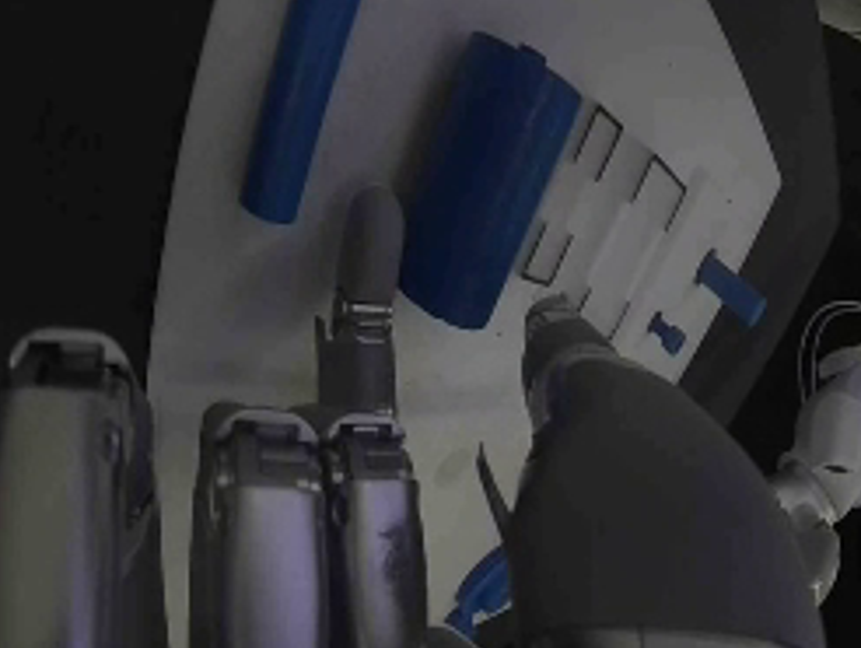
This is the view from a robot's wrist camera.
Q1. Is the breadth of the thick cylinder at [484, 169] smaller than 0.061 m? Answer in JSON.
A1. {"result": true}

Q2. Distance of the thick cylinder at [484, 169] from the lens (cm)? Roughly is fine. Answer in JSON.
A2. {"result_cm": 11}

